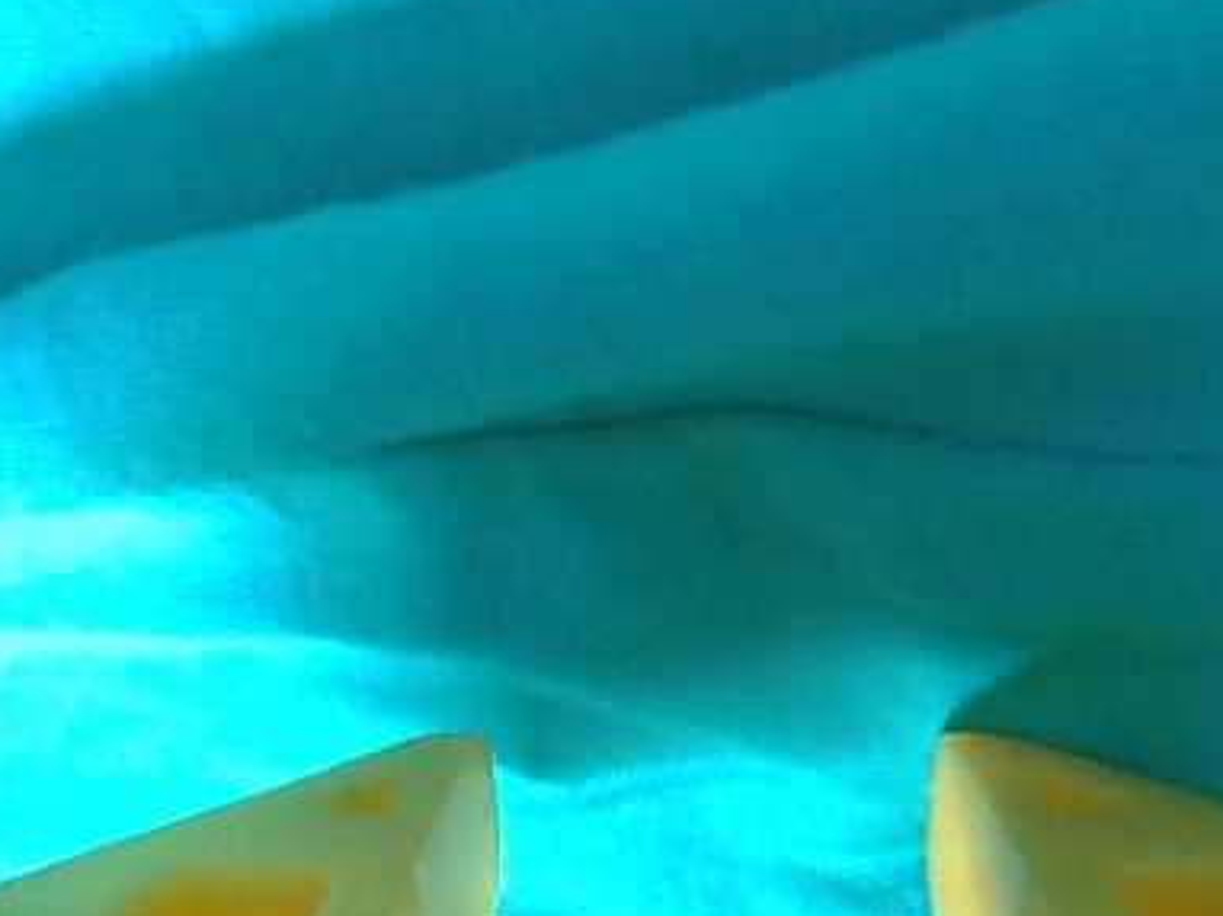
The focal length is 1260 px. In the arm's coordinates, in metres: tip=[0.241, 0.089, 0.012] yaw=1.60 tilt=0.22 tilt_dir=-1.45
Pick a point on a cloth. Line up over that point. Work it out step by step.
Cloth: at (712, 174)
Where the gripper would land: (721, 760)
Offset right in the image: about -0.001 m
Offset up in the image: about 0.047 m
Image right, in the arm's axes = (cos(yaw), sin(yaw)) = (cos(1.60), sin(1.60)) = (-0.029, 1.000)
Image up, in the arm's axes = (-sin(yaw), cos(yaw)) = (-1.000, -0.029)
Move = offset right * image right + offset up * image up = -0.001 * (-0.029, 1.000) + 0.047 * (-1.000, -0.029) = (-0.047, -0.002) m
Goal = tip + move = (0.241, 0.089) + (-0.047, -0.002) = (0.194, 0.087) m
Distance to move = sqrt((-0.047)^2 + (-0.002)^2) = 0.047 m
Lined up to begin with (within 0.02 m)? 0.047 >= 0.02, so no
